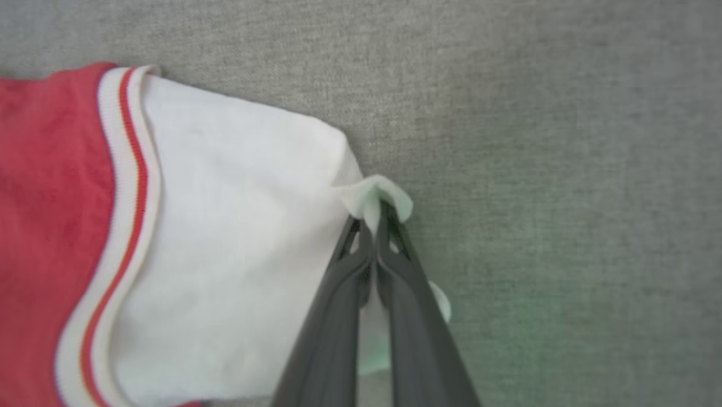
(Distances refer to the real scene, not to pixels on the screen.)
From the spot at pixel (616, 380) to the spot at pixel (567, 116) it is 8.1 centimetres.
Given the spot at pixel (567, 116) and the spot at pixel (75, 6), the farther one from the lens is the spot at pixel (75, 6).
The spot at pixel (714, 116) is at a depth of 7.8 centimetres.
The camera is separated from the spot at pixel (616, 380) by 9.4 centimetres.
Measured in 3D, the distance from the spot at pixel (625, 242) to the spot at pixel (714, 116) is 4.1 centimetres.
The spot at pixel (480, 373) has a depth from the camera of 10.2 centimetres.
